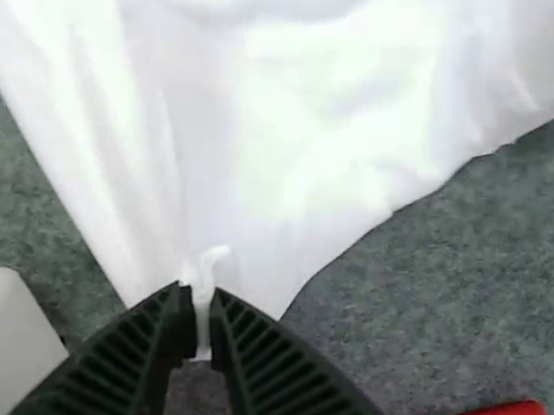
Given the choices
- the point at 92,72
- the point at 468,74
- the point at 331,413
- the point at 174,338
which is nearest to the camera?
the point at 331,413

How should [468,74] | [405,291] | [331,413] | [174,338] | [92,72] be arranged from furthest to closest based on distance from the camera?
[405,291] > [468,74] > [92,72] > [174,338] > [331,413]

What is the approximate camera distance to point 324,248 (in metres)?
0.170

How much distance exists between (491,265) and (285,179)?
81mm

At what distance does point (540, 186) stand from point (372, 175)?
0.059 m

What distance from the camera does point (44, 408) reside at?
0.086 meters

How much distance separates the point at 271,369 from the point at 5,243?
0.315 feet

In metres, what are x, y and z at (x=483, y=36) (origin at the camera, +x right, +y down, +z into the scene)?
(0.058, -0.048, 0.160)

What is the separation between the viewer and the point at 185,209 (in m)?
0.153

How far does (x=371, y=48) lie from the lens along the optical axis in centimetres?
15.5

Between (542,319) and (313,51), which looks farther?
(542,319)

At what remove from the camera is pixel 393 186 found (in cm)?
16.7

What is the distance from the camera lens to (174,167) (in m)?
0.150

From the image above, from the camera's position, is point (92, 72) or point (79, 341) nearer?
point (92, 72)

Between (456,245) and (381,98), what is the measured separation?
0.194 ft

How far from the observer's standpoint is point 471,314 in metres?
0.197

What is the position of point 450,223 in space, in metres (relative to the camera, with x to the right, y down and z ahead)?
(0.057, 0.005, 0.182)

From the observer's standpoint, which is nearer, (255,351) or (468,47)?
(255,351)

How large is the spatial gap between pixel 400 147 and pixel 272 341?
7.8 cm

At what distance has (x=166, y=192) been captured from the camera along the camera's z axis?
0.150 metres

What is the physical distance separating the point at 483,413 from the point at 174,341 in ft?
0.479

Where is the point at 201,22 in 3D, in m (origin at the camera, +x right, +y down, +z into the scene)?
(-0.020, -0.049, 0.144)

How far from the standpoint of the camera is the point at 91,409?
0.088 metres
